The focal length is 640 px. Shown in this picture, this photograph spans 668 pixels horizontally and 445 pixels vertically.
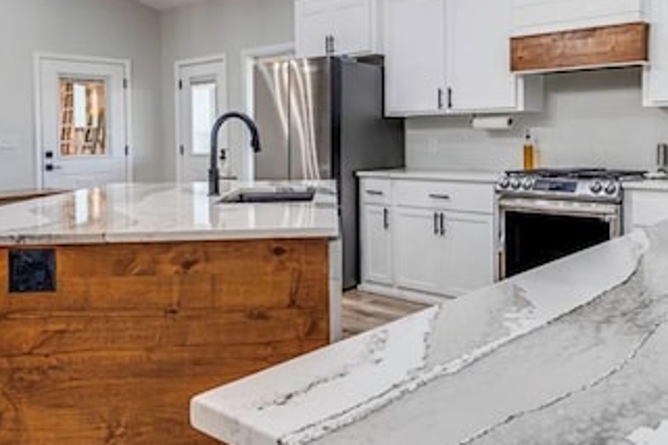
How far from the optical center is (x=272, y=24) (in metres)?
6.00

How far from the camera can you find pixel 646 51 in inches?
124

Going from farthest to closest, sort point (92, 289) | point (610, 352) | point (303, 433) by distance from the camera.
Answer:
point (92, 289) > point (610, 352) > point (303, 433)

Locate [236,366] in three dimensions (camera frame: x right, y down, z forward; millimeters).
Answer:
(-261, 390, 1870)

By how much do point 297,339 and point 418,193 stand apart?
8.05 ft

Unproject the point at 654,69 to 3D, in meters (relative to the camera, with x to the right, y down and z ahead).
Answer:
(1.70, -0.81, 3.19)

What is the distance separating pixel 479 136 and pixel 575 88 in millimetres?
794

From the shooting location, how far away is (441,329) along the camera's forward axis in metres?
0.84

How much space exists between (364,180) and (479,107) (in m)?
0.97

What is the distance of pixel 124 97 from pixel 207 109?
3.22 ft

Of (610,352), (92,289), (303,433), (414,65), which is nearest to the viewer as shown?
(303,433)

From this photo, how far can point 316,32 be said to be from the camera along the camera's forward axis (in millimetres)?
4839

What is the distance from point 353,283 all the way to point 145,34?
4317 mm

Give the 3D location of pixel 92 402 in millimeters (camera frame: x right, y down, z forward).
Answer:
(-647, 477, 1881)

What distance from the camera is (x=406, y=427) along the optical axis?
0.57 m

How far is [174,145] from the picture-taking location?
736 cm

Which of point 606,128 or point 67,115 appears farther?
point 67,115

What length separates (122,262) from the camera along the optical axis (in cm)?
181

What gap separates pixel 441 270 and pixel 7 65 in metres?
4.73

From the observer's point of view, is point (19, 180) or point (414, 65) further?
point (19, 180)

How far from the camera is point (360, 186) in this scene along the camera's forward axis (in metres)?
4.52

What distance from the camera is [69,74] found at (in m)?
6.75

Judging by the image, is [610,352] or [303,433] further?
[610,352]
